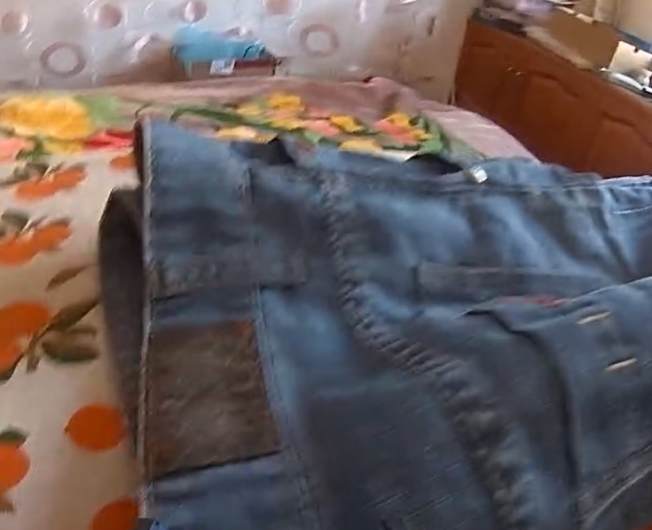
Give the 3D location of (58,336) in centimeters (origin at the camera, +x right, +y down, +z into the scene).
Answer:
(-9.9, 2.3, 18.7)

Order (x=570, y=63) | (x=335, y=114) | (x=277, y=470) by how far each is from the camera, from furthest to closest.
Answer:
(x=570, y=63) → (x=335, y=114) → (x=277, y=470)

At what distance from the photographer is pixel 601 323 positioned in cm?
18.1

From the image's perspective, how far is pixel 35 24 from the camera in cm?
152.0

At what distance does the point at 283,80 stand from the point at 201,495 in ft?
4.331

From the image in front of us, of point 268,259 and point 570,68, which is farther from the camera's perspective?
point 570,68

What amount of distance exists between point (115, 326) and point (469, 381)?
0.124 meters

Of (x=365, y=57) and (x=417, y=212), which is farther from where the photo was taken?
(x=365, y=57)

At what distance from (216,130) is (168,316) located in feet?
3.028

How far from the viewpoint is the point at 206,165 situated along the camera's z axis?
20.5 cm

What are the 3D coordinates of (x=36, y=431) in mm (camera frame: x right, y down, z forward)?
(-92, 49, 151)

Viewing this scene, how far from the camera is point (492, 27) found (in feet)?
6.398

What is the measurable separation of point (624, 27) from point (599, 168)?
71.1cm

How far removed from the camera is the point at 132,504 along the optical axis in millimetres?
138

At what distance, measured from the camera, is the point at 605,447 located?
0.163m

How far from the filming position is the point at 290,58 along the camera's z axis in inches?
75.58

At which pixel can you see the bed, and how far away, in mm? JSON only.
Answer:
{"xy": [17, 427], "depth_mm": 151}

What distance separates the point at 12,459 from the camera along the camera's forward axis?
5.56 inches
